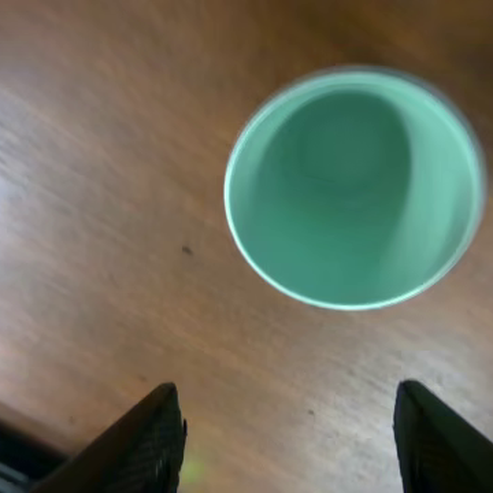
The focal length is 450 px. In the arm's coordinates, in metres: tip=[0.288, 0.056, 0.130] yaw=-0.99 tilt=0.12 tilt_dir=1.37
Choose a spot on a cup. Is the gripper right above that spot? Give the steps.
Cup: at (354, 177)
Going straight down, the gripper lands at: (307, 277)
Gap right in the picture ≈ 0.018 m
Gap up in the picture ≈ 0.020 m
Picture right, in the arm's axes = (cos(yaw), sin(yaw)) = (cos(-0.99), sin(-0.99)) = (0.549, -0.836)
Picture up, in the arm's axes = (-sin(yaw), cos(yaw)) = (0.836, 0.549)
Move = gap right × picture right + gap up × picture up = 0.018 × (0.549, -0.836) + 0.020 × (0.836, 0.549) = (0.027, -0.004) m
Goal = tip + move = (0.288, 0.056) + (0.027, -0.004) = (0.315, 0.052) m
Distance to move = √(0.027² + (-0.004)²) = 0.027 m
Lined up (within 0.02 m)? 0.027 ≥ 0.02, so no
